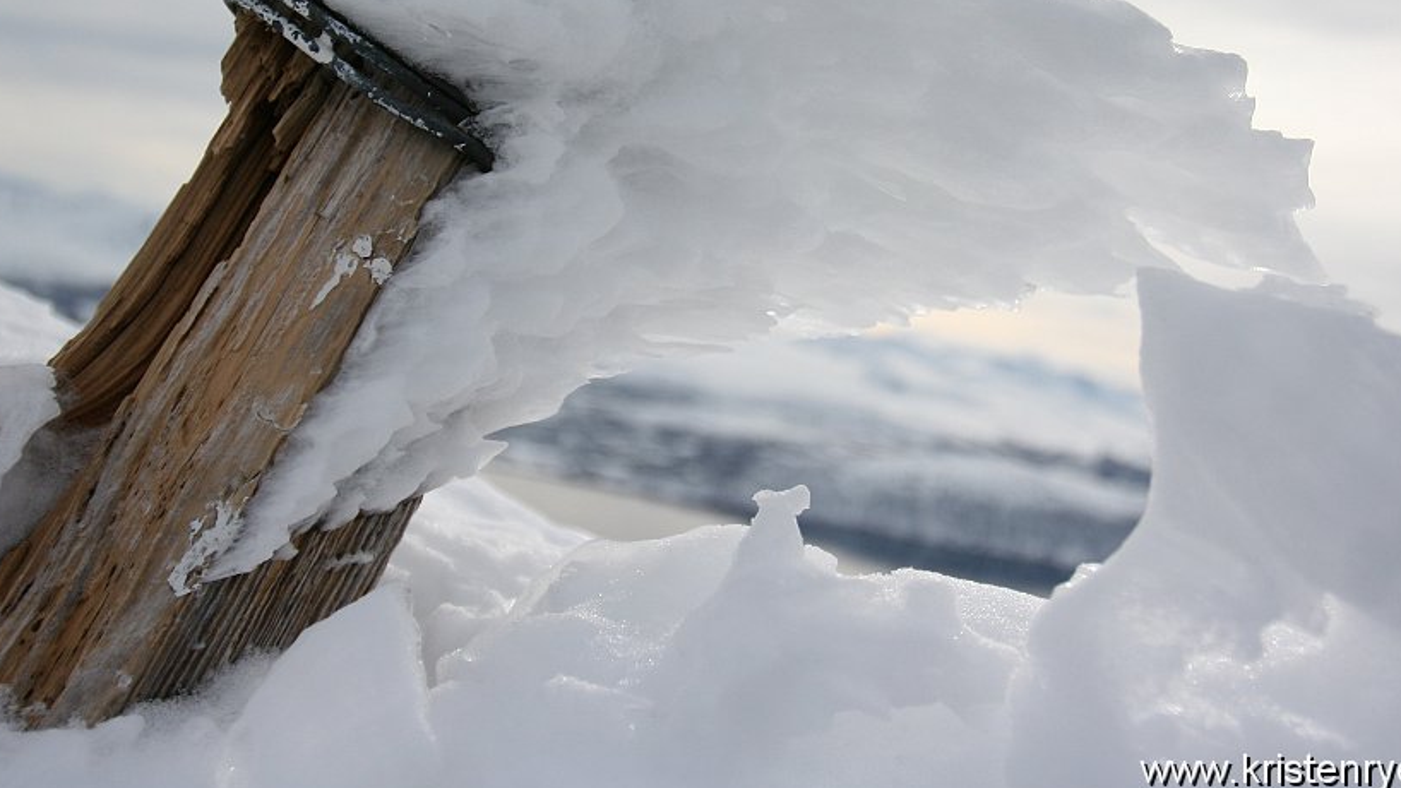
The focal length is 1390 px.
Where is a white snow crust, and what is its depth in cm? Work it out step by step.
Position in the image: (756, 160)
Endpoints: (290, 441), (1237, 64)
Span in pixels = √((1237 - 290)² + (441 - 64)²) = 1019 px
Physical span ≈ 32.4 cm
Distance from the camera = focal length × physical span / span in pixels = 1390 × 32.4 / 1019 = 44.2 cm
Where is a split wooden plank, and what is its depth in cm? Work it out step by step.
Position in the image: (218, 441)
Endpoints: (60, 718), (398, 124)
Span in pixels = √((398 - 60)² + (718 - 124)²) = 683 px
Physical span ≈ 20.4 cm
Distance from the camera = focal length × physical span / span in pixels = 1390 × 20.4 / 683 = 41.5 cm
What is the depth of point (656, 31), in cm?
43.3
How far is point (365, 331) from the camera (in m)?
0.417
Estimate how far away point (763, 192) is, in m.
0.458
